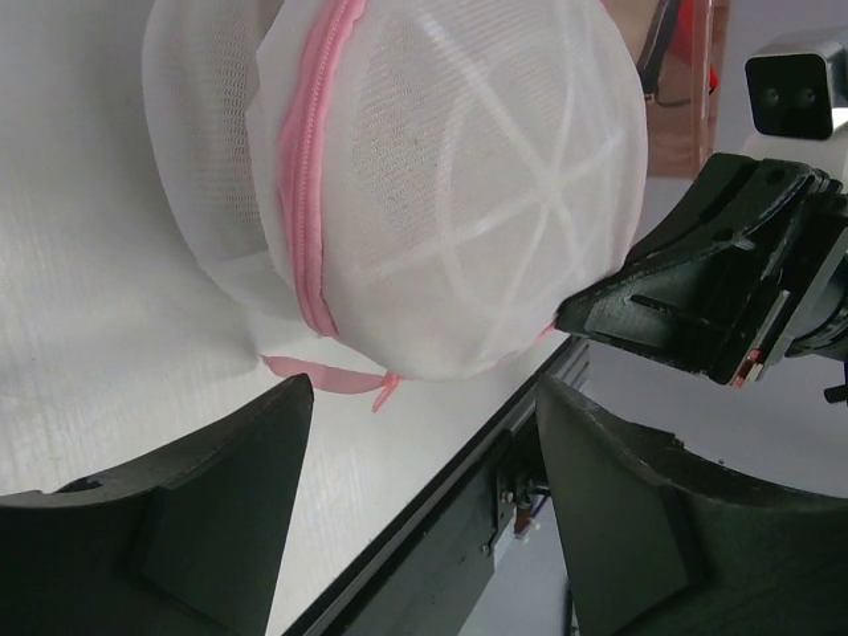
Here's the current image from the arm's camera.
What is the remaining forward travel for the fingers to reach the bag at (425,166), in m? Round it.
0.04
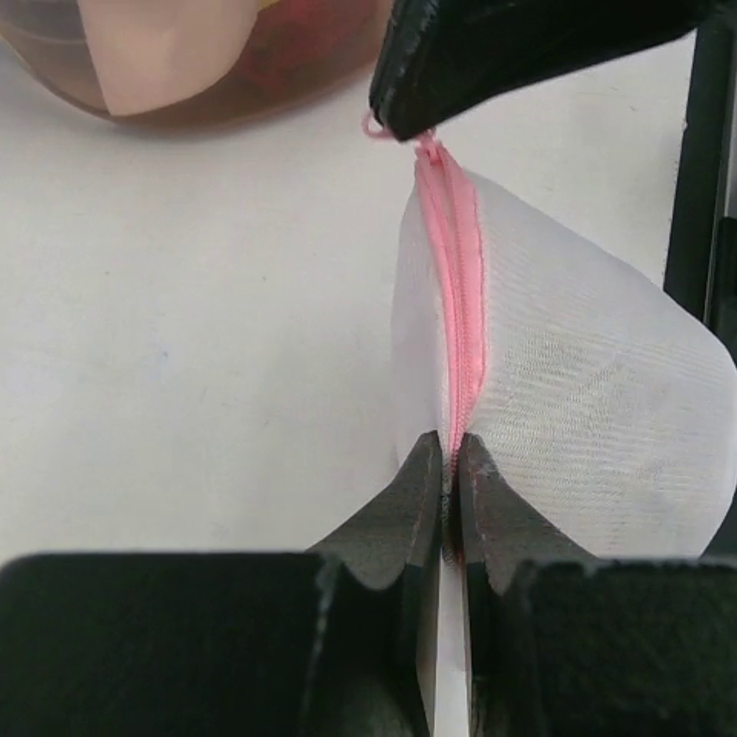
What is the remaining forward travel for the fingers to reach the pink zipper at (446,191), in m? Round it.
0.06
